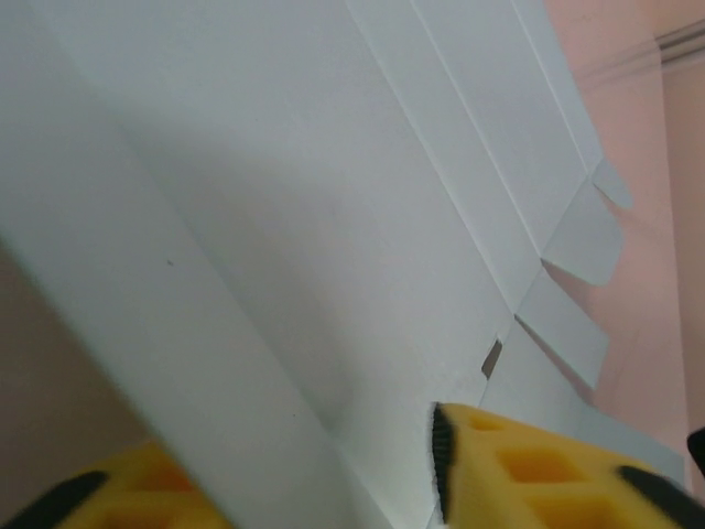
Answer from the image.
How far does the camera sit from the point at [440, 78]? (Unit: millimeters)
It's roughly 191 mm from the lens.

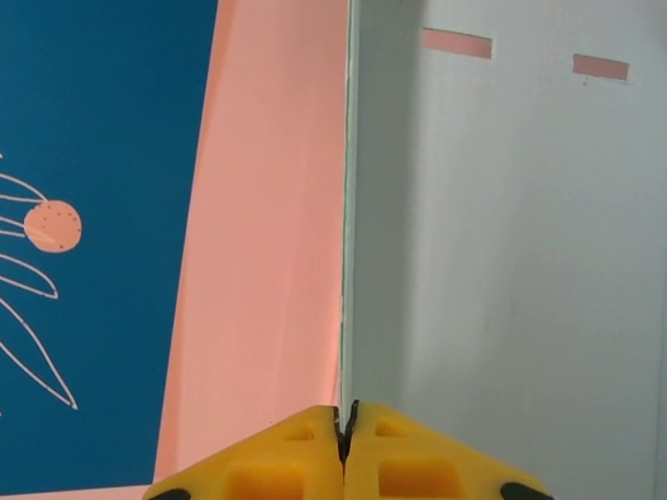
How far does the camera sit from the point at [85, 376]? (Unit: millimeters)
It's roughly 363 mm from the lens.

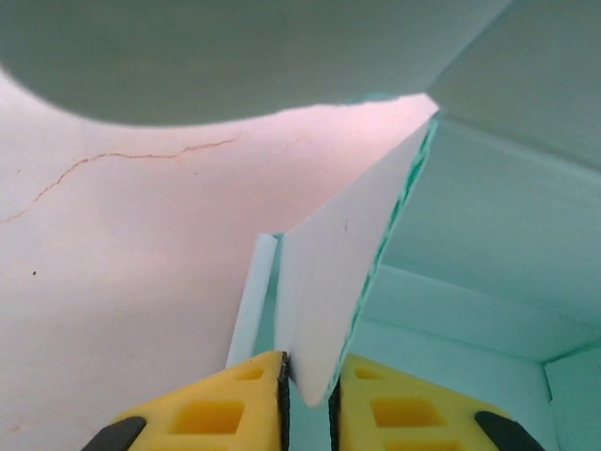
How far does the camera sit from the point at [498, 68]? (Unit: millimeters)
It's roughly 60 mm from the lens.

